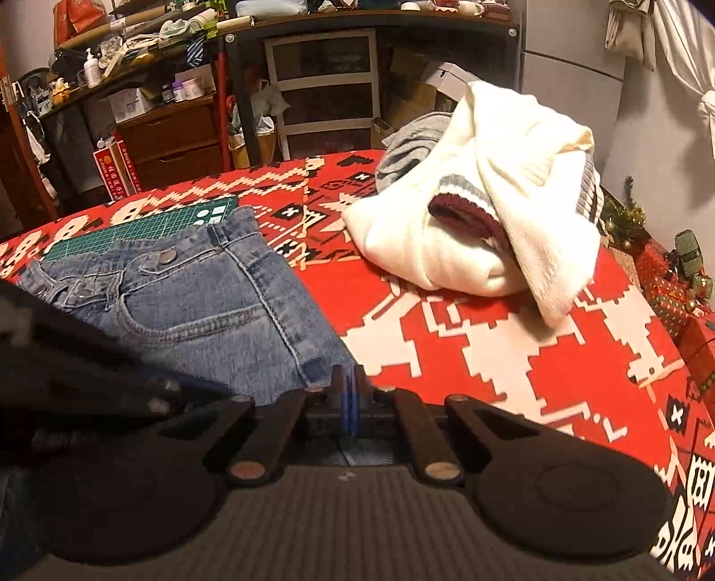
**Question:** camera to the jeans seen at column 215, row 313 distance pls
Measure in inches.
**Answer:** 8.0 inches

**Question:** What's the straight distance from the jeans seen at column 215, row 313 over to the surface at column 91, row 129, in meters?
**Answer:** 2.073 meters

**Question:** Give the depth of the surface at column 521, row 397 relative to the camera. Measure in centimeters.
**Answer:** 15.2 centimeters

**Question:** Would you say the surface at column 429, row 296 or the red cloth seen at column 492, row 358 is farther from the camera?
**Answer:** the surface at column 429, row 296

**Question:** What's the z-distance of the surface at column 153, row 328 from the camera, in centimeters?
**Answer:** 19.4 centimeters

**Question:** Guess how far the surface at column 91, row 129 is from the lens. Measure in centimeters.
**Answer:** 134.9 centimeters

